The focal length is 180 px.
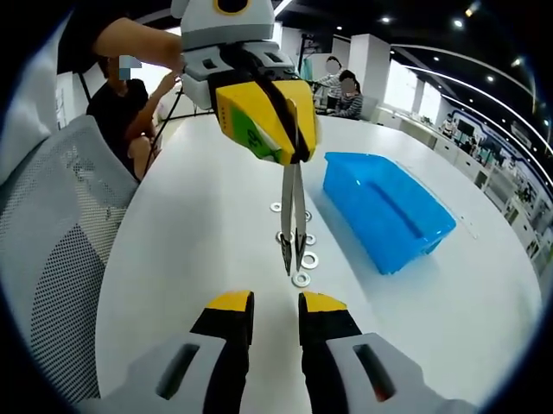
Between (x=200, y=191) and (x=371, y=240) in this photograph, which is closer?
(x=371, y=240)

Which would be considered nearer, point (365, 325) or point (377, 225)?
point (365, 325)

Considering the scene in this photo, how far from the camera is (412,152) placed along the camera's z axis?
52.0 centimetres

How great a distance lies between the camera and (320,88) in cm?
187.1

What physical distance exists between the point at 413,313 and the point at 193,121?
2.355 ft

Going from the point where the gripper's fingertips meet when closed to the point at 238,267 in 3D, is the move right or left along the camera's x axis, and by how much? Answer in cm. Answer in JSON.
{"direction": "left", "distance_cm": 3.7}

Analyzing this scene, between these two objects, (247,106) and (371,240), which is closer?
(247,106)

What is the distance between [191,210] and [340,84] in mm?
2343

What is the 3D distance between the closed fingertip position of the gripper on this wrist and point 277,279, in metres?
0.020

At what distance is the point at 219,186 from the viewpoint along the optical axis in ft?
0.783

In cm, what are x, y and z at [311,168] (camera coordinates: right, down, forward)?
(5.8, -7.1, 29.8)

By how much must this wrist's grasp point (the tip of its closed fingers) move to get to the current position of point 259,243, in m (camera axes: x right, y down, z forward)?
(-0.021, -0.030, 0.046)

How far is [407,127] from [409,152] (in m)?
2.497

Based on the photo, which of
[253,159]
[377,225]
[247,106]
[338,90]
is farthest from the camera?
[338,90]

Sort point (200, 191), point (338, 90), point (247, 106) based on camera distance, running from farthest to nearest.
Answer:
point (338, 90)
point (200, 191)
point (247, 106)

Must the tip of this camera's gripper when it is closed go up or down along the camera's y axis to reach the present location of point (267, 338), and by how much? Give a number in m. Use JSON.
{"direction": "down", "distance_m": 0.028}

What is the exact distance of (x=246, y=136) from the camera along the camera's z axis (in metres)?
0.075

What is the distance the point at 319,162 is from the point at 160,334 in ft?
1.099

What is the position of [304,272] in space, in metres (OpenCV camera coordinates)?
(0.024, 0.054, 0.151)

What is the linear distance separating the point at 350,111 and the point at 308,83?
619mm

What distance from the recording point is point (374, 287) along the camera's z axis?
0.457ft

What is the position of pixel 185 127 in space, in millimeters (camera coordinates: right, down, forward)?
(-285, -259, 472)

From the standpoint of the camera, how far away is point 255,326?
0.367ft

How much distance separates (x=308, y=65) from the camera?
4.504 feet

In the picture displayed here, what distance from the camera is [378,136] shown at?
573 mm

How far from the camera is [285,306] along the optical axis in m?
0.126

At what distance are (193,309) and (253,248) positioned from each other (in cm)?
7.8
